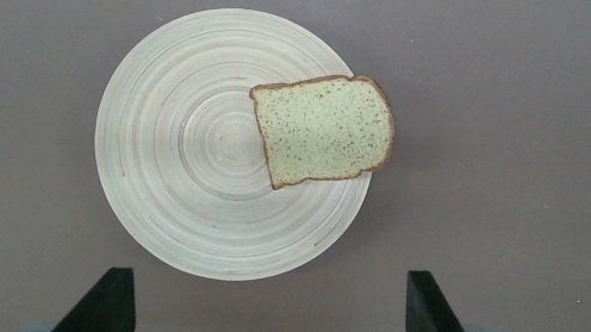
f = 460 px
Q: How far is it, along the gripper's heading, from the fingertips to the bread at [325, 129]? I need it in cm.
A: 31.9 centimetres.
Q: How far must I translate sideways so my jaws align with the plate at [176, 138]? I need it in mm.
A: Left by 130 millimetres.
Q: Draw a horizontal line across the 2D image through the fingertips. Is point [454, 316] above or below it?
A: Below.
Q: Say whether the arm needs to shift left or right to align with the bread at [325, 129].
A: Right.
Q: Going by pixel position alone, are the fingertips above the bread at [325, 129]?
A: No.
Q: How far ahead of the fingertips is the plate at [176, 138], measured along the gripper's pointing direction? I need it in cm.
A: 35.4 centimetres.
